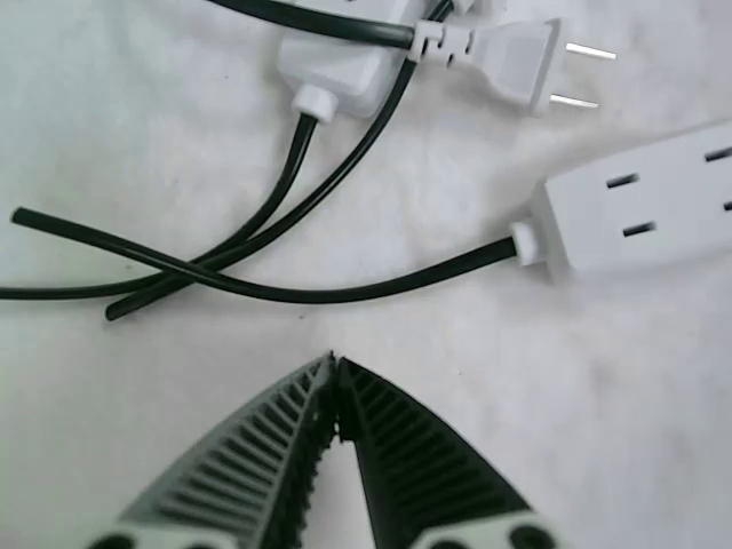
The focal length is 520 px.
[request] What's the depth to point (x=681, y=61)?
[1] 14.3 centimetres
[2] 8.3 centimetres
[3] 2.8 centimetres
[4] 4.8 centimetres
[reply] [1] 14.3 centimetres
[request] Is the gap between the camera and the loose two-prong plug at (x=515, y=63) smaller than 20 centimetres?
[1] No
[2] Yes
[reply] [2] Yes
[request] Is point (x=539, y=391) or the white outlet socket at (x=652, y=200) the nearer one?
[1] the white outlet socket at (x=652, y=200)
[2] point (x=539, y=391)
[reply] [1] the white outlet socket at (x=652, y=200)
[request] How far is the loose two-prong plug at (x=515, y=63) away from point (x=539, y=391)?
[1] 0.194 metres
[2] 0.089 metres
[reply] [2] 0.089 metres
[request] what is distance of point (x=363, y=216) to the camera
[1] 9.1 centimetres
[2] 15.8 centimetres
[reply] [2] 15.8 centimetres
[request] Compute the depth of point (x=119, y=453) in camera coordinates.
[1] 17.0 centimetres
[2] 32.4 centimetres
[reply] [1] 17.0 centimetres
